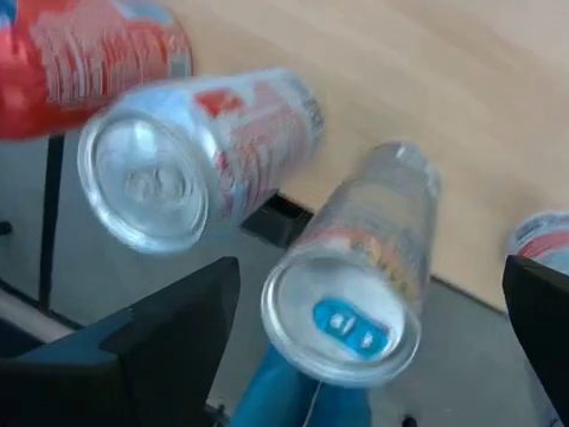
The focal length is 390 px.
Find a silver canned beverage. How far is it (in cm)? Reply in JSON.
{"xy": [192, 150], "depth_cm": 13.0}
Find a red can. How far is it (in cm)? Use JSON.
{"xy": [57, 52], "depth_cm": 15.5}
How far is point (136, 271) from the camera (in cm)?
164.0
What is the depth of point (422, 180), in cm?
20.1
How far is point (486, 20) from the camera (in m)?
0.197
